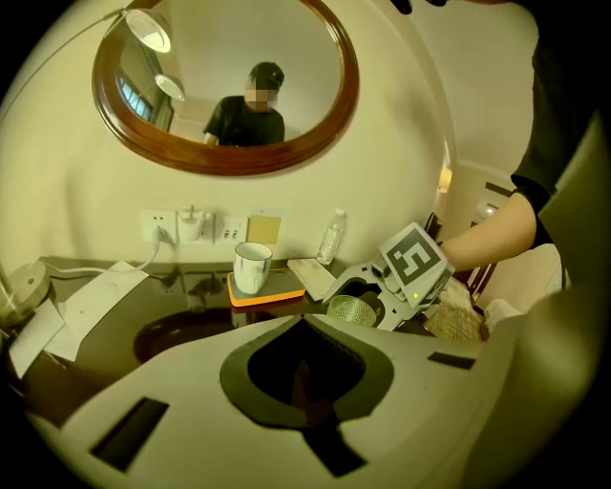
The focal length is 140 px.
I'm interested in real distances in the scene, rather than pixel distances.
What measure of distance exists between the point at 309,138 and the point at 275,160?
13.2 centimetres

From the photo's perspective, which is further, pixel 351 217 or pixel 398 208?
pixel 398 208

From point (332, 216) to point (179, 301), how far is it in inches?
22.09

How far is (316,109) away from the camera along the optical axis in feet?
1.150

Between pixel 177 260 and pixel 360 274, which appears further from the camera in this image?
pixel 177 260

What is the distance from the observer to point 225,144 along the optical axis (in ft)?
0.922

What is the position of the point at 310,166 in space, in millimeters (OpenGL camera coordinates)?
(34, 244, -436)

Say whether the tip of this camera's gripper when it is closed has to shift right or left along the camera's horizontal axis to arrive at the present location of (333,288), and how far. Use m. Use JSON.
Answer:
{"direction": "right", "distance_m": 0.052}

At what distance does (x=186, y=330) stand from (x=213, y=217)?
0.273m

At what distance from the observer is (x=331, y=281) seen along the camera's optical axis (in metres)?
0.435

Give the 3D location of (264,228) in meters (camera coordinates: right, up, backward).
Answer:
(-0.111, 0.041, -0.446)

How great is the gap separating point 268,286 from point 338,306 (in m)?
0.178

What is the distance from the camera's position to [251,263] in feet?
0.836

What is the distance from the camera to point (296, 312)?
30.5 centimetres

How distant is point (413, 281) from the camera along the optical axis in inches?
5.29

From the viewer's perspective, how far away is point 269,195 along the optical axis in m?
0.409

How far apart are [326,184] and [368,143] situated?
29.3 centimetres

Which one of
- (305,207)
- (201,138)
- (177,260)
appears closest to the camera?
(201,138)

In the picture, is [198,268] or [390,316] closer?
[390,316]

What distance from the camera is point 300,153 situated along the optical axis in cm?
37.3

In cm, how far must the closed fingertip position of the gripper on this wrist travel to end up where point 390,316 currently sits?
13.3

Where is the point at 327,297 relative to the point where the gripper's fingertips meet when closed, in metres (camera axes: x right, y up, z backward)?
(0.041, -0.046, -0.135)

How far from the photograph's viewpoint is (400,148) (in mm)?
653

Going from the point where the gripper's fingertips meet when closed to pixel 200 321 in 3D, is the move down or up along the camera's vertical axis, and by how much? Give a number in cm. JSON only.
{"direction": "down", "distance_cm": 9.3}

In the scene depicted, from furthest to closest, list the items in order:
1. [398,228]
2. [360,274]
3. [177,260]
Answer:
[398,228] > [177,260] > [360,274]

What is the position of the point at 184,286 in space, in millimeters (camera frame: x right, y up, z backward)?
(-266, -102, -273)

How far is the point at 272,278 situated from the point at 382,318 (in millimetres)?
273
